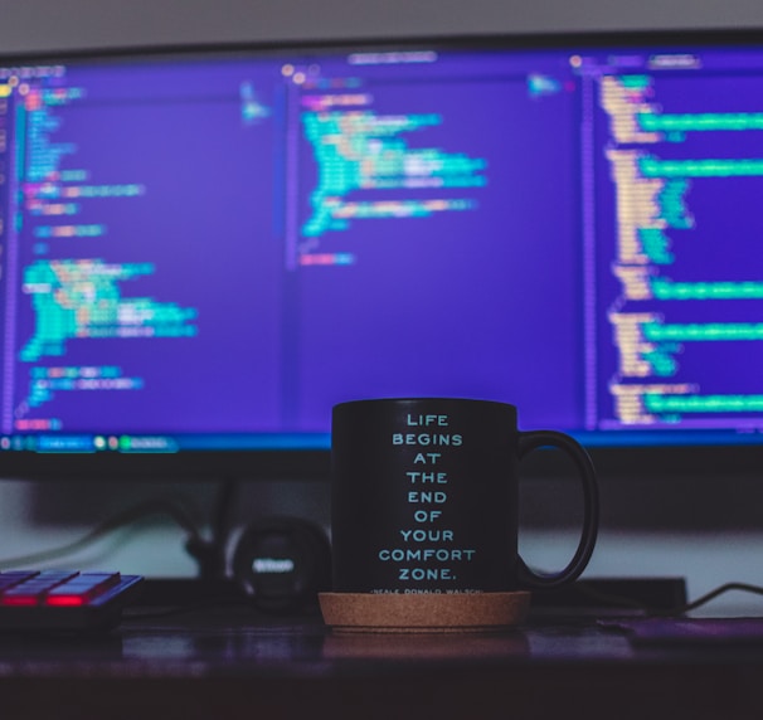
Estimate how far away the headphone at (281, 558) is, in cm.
70.2
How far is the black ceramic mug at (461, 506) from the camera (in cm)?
49.9
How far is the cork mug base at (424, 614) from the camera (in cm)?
48.8
